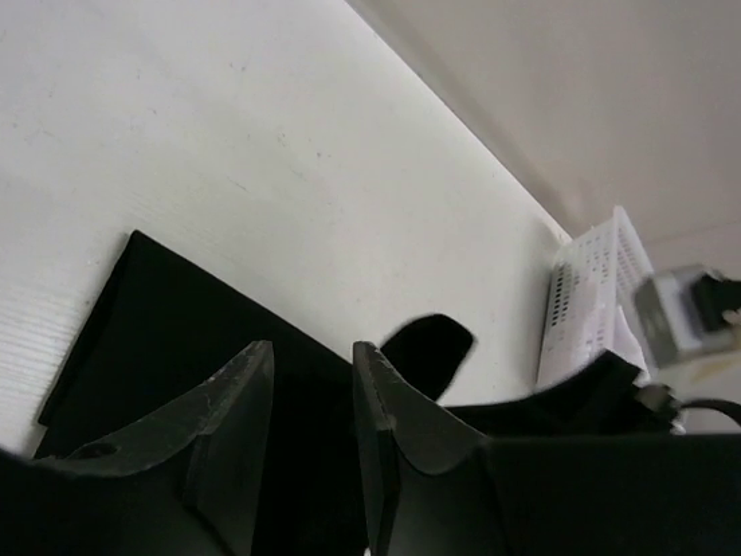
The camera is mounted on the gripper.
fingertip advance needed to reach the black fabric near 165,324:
105 mm
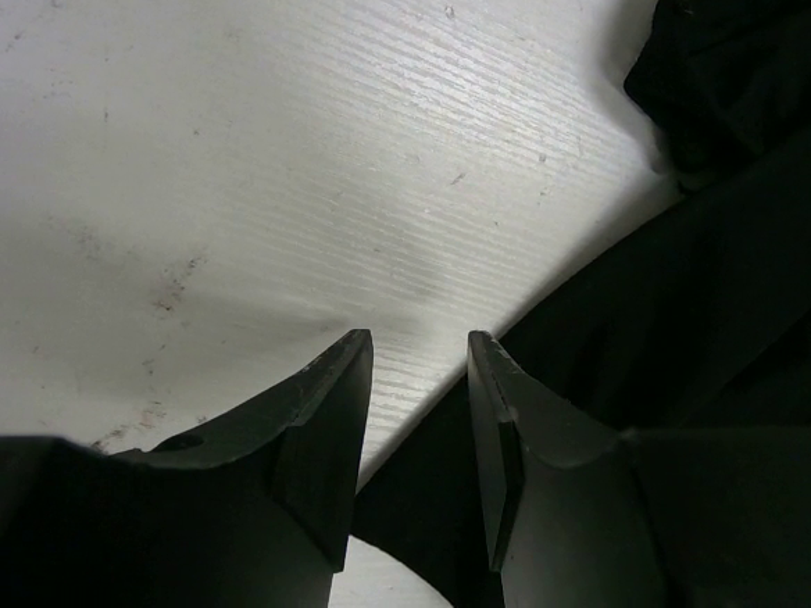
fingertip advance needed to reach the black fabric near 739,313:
27 mm
